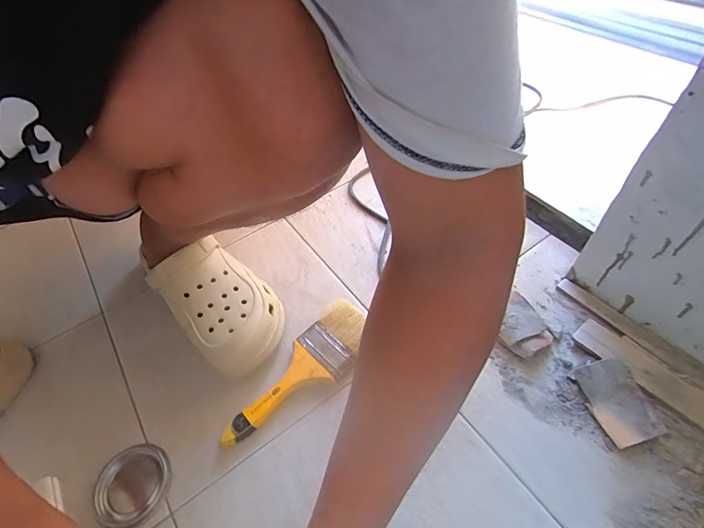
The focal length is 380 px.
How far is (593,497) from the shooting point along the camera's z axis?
35.0 centimetres

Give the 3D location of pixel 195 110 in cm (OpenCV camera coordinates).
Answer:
(-7.6, -7.5, 18.3)

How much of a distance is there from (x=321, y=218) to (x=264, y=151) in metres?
0.426

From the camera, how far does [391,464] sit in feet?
0.827

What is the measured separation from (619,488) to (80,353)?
63.3cm

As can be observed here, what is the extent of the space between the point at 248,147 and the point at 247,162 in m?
0.011

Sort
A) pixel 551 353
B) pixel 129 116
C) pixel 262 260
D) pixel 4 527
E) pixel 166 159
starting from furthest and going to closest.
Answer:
pixel 262 260 → pixel 551 353 → pixel 4 527 → pixel 166 159 → pixel 129 116

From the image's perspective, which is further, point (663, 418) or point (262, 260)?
point (262, 260)

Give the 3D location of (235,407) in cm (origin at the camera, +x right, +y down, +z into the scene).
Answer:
(-13.5, 16.6, 43.7)

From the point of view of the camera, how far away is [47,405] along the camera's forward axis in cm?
46.1

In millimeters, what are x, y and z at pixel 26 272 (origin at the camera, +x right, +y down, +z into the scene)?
(-518, 13, 601)

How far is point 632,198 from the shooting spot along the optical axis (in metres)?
0.381

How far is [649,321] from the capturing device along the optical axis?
0.428m

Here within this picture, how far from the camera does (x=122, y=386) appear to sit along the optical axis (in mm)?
468

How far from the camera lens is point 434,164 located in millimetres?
181

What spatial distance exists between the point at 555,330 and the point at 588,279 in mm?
84

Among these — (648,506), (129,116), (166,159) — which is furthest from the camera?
(648,506)

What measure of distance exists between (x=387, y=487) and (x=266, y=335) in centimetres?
23.9

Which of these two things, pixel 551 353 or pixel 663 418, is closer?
pixel 663 418

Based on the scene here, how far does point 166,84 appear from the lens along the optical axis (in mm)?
178

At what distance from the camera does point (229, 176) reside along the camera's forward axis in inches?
8.50

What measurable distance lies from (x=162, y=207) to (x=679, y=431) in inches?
19.71

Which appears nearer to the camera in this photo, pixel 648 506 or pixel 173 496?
pixel 648 506
